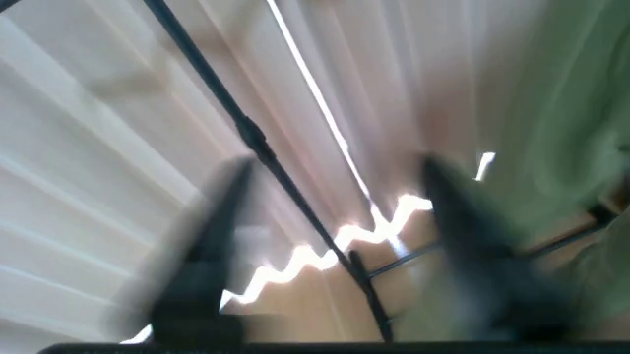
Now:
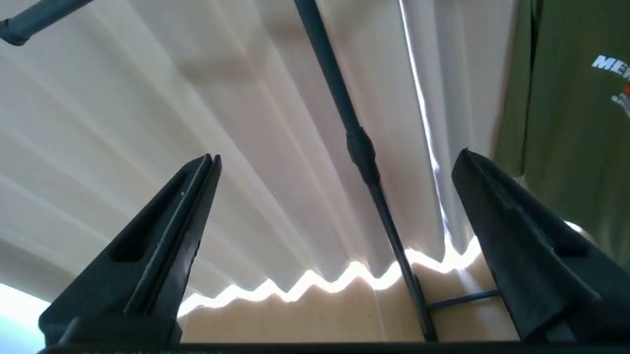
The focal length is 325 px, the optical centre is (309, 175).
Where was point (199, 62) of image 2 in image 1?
[106, 81]
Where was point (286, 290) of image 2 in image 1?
[242, 289]
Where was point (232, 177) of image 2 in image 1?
[163, 187]
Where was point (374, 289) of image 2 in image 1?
[321, 270]
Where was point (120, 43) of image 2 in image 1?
[23, 72]
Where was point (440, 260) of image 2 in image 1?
[373, 230]
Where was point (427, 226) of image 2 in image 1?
[354, 202]
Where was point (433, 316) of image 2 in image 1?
[373, 283]
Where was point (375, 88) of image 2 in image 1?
[274, 84]
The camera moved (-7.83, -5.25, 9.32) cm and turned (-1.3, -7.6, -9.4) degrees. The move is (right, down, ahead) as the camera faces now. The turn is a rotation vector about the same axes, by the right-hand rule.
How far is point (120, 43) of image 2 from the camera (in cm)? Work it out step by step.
In image 1: (23, 72)
Lens distortion: small
With the camera's turn undone = (23, 72) rotated by (1.3, 7.6, 9.4) degrees = (108, 36)
Disparity in x = 108 − 120 = -12 px
Pixels from centre = 108 − 309 = -201 px
Depth = (focal length × move right − pixels from centre × move ahead) / disparity = (325 × (-7.83) − (-201) × 9.32) / (-12) = (-2544.75 − (-1873.32)) / (-12) = -671.43 / (-12) = 56.0 cm
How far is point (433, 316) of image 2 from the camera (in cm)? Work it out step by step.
In image 1: (373, 283)
Lens distortion: small
With the camera's turn undone = (373, 283) rotated by (1.3, 7.6, 9.4) degrees = (400, 291)
Disparity in x = 400 − 433 = -33 px
Pixels from centre = 400 − 309 = 91 px
Depth = (focal length × move right − pixels from centre × move ahead) / disparity = (325 × (-7.83) − 91 × 9.32) / (-33) = (-2544.75 − 848.12) / (-33) = -3392.87 / (-33) = 102.8 cm
